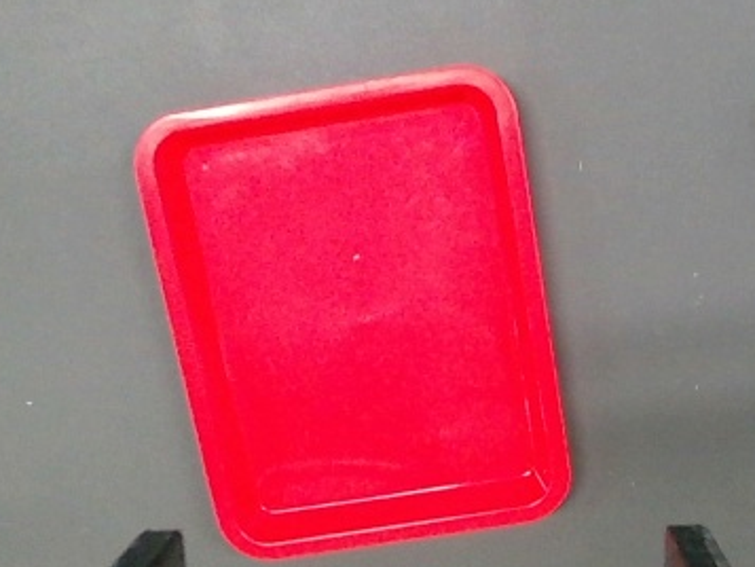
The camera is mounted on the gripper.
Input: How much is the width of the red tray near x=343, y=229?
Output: Looks like 0.267 m.
